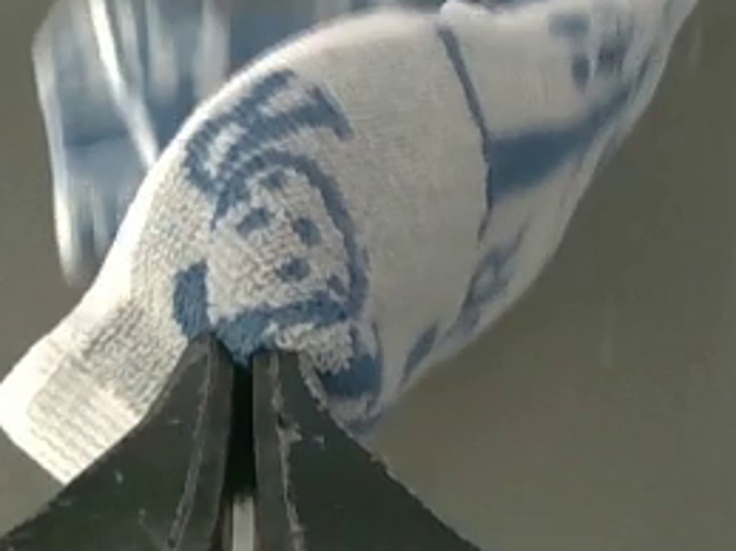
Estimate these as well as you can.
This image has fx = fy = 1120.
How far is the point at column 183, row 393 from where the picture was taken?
About 11.6 cm
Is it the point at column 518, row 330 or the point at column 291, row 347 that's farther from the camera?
The point at column 518, row 330
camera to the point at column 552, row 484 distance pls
About 36.2 cm
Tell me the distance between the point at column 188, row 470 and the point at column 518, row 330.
About 28.6 cm
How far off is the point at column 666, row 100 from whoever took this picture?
About 37.6 cm
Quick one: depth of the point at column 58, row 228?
About 43.1 cm
